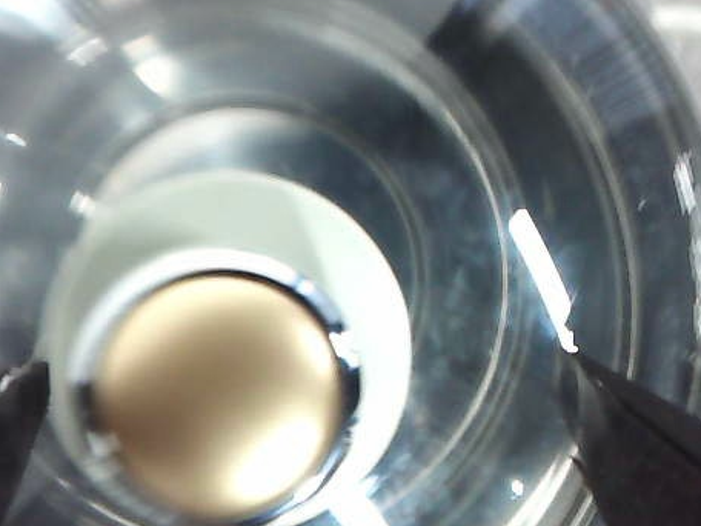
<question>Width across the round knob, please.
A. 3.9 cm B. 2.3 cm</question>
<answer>A</answer>
